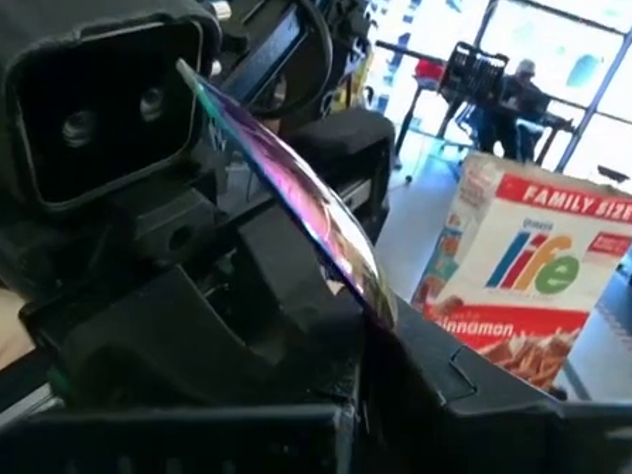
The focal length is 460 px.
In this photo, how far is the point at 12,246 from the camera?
0.118m

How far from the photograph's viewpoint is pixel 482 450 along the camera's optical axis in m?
0.051

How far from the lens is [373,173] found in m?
0.178

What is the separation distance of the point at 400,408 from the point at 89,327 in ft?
0.202

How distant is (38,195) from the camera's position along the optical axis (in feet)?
0.329

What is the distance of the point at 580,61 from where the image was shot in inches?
160.42

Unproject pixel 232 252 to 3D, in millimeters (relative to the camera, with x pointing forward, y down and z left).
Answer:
(128, 4, 23)

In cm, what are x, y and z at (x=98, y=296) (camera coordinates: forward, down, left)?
(10.5, 1.3, 4.9)

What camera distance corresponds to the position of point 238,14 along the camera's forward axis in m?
0.301

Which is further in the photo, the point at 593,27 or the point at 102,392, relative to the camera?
the point at 593,27

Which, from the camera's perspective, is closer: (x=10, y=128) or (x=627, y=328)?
(x=10, y=128)

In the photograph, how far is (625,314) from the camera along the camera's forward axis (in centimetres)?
296.4

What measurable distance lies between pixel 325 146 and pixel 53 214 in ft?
0.264

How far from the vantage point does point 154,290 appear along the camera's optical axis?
3.92 inches

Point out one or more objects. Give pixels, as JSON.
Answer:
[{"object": "thin spoon", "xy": [290, 187]}]

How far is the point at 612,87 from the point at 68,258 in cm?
509.3

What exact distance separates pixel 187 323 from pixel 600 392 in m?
2.607
